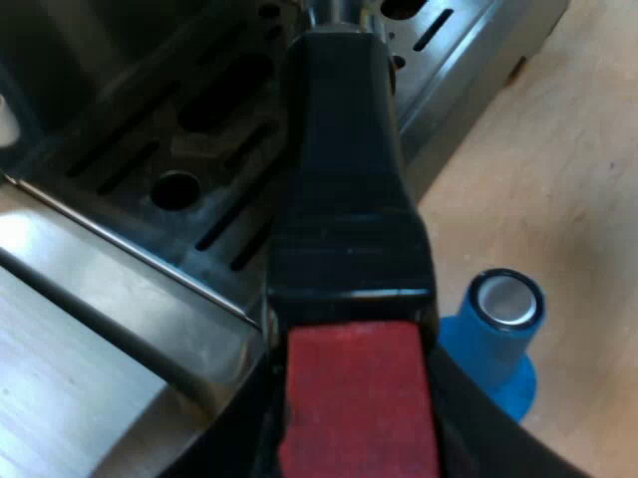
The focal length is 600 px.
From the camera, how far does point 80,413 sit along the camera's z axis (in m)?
0.190

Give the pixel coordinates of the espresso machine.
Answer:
(120,269)

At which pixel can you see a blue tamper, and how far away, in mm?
[493,344], 194 mm

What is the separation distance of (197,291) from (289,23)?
151 mm

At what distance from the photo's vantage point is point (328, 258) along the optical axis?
9.1cm

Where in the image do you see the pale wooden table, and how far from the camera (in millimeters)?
(558, 149), 323 millimeters

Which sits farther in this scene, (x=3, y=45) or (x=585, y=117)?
(x=585, y=117)

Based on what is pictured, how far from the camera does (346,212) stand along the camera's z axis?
0.317 ft

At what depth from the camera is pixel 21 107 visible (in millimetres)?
229

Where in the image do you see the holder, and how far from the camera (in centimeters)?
(344, 199), 9.9 centimeters

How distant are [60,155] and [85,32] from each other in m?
0.050

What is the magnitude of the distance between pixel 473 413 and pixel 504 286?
0.380ft

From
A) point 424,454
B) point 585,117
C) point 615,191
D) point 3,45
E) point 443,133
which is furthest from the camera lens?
point 585,117

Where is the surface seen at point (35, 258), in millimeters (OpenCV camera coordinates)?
(-106, 2, 222)

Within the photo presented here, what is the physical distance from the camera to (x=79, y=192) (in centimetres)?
23.3

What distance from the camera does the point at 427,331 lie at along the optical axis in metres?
0.093

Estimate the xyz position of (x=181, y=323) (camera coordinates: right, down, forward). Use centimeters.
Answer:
(-4.9, 2.3, 20.5)

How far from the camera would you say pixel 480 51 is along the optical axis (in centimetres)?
28.7

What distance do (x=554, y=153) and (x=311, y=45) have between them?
229 millimetres

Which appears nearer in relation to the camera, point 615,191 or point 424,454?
point 424,454

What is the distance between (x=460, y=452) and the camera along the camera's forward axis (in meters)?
0.078
